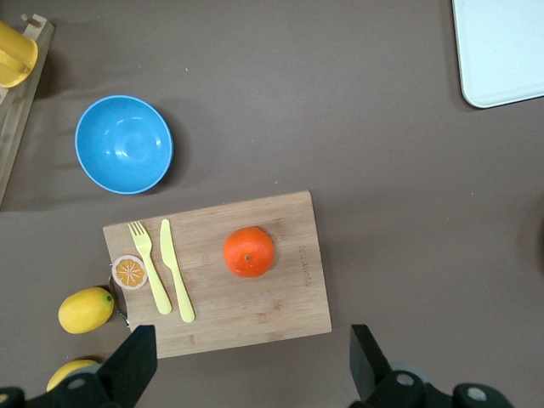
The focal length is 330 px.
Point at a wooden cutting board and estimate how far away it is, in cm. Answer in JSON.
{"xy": [280, 305], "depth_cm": 54.2}
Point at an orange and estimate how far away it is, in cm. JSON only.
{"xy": [248, 250], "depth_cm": 47.1}
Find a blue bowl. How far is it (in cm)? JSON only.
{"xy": [123, 138], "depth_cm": 49.5}
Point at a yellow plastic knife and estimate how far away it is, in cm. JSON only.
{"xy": [167, 244], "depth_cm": 51.8}
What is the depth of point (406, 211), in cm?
52.3
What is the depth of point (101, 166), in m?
0.483
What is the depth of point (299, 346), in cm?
56.5
